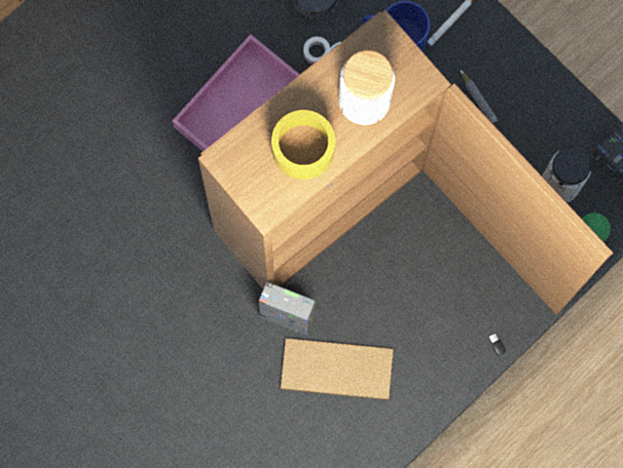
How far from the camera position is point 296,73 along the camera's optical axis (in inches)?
126.97

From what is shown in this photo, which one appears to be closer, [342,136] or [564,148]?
[342,136]

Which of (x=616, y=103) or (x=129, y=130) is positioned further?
(x=616, y=103)

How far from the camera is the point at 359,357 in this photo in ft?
10.294

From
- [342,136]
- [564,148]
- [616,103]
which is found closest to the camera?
[342,136]

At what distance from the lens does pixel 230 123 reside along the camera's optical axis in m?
3.244

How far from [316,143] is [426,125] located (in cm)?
26.1

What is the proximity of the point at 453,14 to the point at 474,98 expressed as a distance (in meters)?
0.169

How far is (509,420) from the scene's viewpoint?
12.384ft

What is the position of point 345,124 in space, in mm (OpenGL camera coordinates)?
(52, 168, -2704)

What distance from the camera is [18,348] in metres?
3.157

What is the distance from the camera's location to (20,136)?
10.624 ft

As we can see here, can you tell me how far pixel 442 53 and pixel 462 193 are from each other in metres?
0.316

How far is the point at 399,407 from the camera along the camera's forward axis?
314.2cm

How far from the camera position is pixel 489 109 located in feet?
10.635

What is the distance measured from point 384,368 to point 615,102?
109.8cm

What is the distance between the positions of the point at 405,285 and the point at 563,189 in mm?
332

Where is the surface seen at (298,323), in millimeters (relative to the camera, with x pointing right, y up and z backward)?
(-23, -155, -3066)

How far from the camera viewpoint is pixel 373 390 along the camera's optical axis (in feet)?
10.254

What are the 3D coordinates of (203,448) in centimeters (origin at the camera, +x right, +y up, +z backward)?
(-19.1, -37.9, -312.4)

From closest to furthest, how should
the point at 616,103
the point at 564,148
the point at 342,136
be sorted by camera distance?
the point at 342,136 < the point at 564,148 < the point at 616,103

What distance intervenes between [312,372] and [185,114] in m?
0.529
